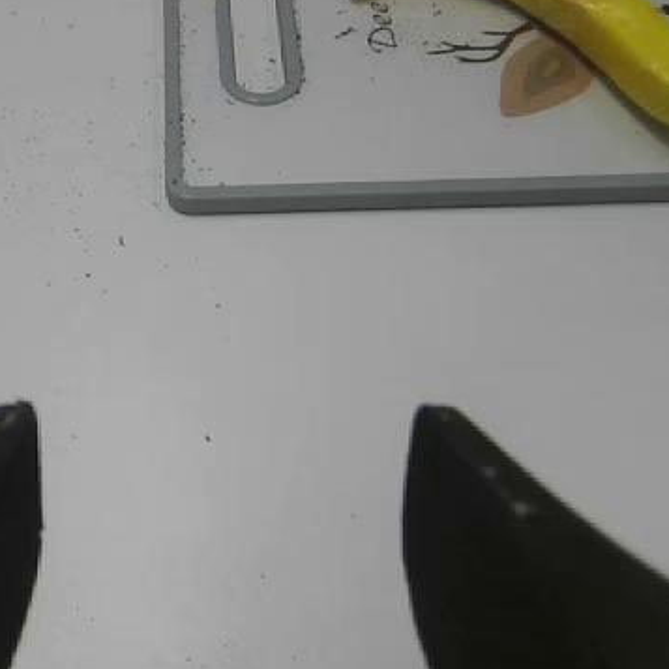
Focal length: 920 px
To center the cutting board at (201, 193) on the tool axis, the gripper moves 0.6 cm left and 5.4 cm down.
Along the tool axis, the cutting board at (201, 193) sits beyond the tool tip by 28.3 cm.
